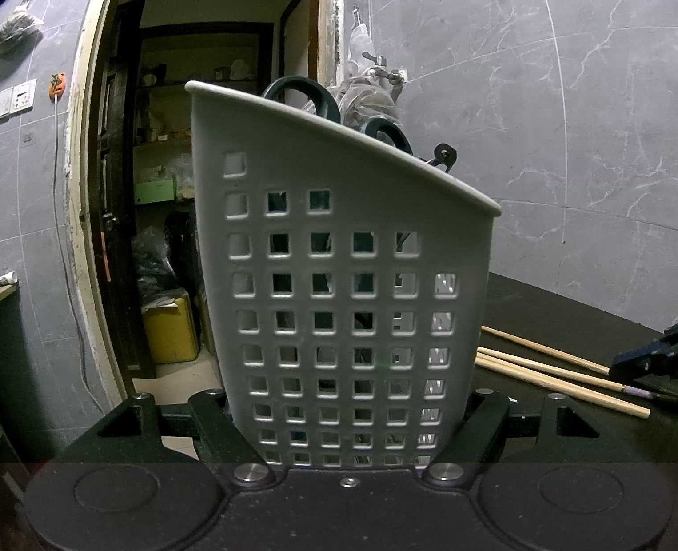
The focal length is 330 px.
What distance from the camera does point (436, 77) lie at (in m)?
0.66

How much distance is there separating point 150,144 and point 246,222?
2167 millimetres

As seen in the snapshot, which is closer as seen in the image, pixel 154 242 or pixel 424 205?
pixel 424 205

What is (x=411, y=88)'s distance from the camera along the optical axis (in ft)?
2.45

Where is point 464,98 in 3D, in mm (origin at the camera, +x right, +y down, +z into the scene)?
(259, -377, 596)

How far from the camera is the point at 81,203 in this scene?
26.58 inches

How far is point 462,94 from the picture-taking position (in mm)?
598

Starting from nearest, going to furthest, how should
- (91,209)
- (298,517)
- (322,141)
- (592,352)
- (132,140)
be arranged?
(298,517) < (322,141) < (592,352) < (91,209) < (132,140)

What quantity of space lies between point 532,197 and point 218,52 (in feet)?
7.16

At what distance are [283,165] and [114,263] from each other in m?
1.67

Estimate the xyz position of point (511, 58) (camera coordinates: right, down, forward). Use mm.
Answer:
(314, -413, 463)

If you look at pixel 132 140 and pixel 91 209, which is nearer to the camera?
pixel 91 209

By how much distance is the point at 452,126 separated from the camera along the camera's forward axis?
0.65 m

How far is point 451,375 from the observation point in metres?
0.08

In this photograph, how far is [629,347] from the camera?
269mm

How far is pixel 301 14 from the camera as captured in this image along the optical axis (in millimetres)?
1386

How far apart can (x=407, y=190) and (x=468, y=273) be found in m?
0.03

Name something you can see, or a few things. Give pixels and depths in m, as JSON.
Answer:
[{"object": "white perforated utensil basket", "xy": [341, 274], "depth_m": 0.077}, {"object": "black table", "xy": [564, 319], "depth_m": 0.363}]
